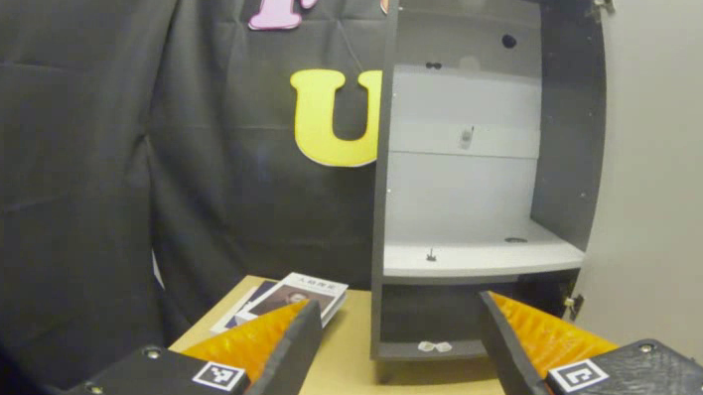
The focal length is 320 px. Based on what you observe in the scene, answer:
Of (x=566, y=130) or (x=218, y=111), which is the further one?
(x=218, y=111)

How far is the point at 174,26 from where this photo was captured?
2.763 ft

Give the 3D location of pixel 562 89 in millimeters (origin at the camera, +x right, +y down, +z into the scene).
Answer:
(443, -248, 524)

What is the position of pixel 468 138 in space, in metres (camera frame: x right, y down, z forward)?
(0.265, -0.150, 0.674)

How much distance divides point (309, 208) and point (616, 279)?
2.618 ft

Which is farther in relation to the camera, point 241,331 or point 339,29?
point 339,29

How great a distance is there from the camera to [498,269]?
0.45 metres

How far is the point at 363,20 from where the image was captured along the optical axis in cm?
86.1

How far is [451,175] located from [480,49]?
0.35 m

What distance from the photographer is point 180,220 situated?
3.126ft

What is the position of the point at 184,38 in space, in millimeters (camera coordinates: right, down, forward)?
(-609, -582, 856)

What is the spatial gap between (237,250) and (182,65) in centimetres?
71.9

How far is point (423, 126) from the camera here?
26.74 inches

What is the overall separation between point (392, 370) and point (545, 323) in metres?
0.63

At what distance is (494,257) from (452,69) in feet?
1.56

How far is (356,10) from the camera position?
859 mm

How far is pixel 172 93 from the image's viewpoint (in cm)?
88.4

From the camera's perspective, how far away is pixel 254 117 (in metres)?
0.90

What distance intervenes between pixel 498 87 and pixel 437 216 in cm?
37.9

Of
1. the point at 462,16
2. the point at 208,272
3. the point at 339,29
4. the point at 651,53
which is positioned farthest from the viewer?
the point at 208,272

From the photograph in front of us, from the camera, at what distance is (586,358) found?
0.248ft

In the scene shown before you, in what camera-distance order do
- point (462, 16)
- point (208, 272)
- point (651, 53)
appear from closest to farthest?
point (651, 53) → point (462, 16) → point (208, 272)
